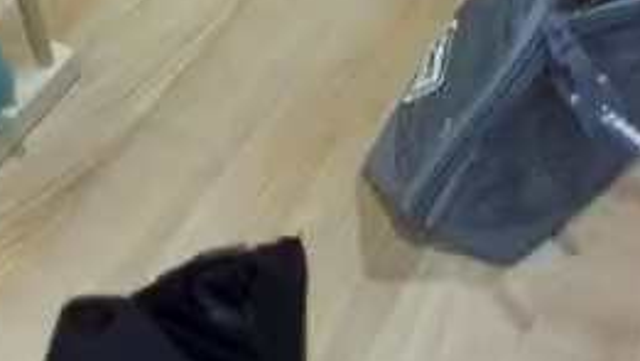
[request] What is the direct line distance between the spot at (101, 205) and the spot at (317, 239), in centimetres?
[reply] Close to 9.0 centimetres.
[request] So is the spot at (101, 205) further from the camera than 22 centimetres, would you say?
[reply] yes
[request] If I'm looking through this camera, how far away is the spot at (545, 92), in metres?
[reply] The camera is 0.325 metres from the spot at (545, 92).
